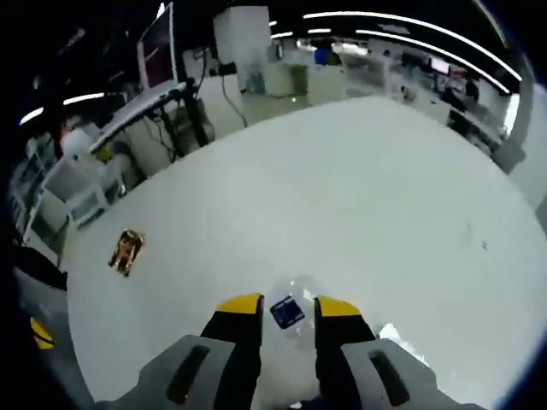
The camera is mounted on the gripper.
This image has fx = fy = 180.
How much farther from the camera is pixel (182, 238) than pixel (413, 280)? (in inches) Reply in plain English.
=> Close to 1.6 in.
How big is the depth gap between pixel (304, 151) and pixel (367, 225)? (in inches) Reply in plain English.
=> I'd say 3.7 in.
How far back from the lens is pixel (419, 237)? (in inches) Reply in plain English.
=> 6.9 in or so.
What's the camera's distance to pixel (181, 300)? (in inches) Reply in plain English.
=> I'd say 5.5 in.
what is distance of pixel (373, 278) to the camera
(in inches) Reply in plain English.
=> Roughly 5.9 in from the viewpoint.
